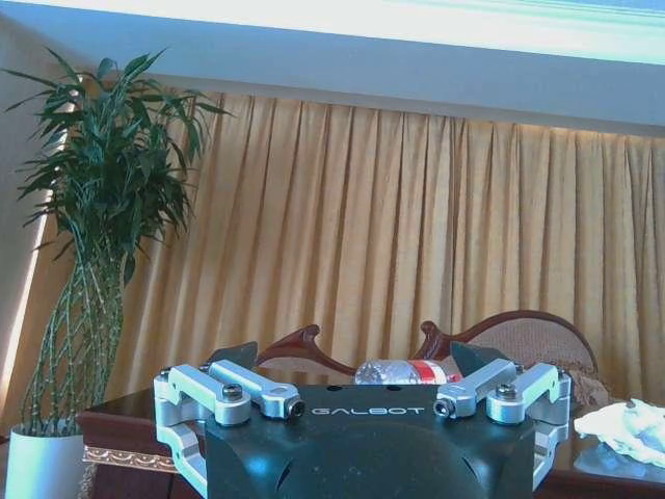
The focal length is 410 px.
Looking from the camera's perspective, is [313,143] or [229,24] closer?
[229,24]

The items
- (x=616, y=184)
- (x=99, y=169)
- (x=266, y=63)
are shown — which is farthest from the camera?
(x=616, y=184)

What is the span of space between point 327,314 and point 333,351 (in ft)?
0.74

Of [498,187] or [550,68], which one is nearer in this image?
[550,68]

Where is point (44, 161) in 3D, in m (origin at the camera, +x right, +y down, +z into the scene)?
(-1.248, -0.399, 1.742)

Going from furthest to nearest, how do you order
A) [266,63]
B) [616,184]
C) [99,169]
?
[616,184] → [266,63] → [99,169]

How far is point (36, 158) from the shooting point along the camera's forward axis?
7.844 feet

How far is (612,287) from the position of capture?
2537 mm

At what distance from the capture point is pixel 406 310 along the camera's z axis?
2446 millimetres

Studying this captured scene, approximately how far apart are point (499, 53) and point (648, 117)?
1125mm

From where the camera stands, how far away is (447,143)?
262.6 cm

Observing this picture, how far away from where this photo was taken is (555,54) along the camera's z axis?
1.89 m

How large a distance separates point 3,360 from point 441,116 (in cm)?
303.5

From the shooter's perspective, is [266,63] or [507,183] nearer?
[266,63]

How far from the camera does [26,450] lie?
5.211 ft

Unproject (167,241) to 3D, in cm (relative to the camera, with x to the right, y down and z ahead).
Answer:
(-104.0, -7.9, 254.7)

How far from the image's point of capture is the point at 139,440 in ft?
1.16

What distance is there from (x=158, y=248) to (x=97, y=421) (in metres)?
2.35

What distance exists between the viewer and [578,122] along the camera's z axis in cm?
259.9

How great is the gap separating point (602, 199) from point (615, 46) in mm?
1038

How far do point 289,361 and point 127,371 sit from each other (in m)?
1.15

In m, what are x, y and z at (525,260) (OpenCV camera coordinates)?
(1.197, 0.038, 2.556)

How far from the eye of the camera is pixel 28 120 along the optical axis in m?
2.33
